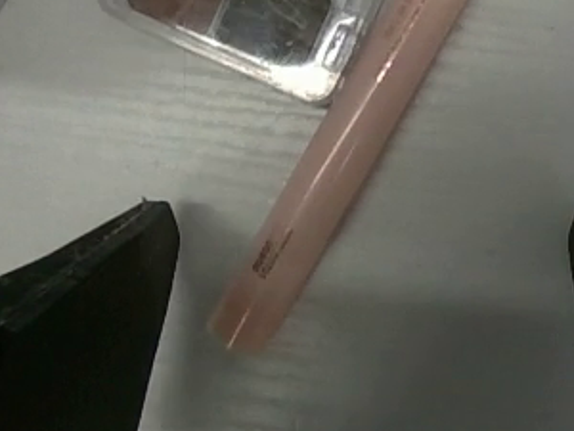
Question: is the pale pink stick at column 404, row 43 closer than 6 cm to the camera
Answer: No.

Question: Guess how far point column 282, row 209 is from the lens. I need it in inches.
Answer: 5.9

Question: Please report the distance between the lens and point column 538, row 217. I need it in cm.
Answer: 14.7

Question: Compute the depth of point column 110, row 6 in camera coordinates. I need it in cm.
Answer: 15.8

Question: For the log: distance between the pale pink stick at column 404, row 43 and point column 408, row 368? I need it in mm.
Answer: 65

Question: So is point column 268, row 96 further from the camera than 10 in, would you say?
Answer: No.

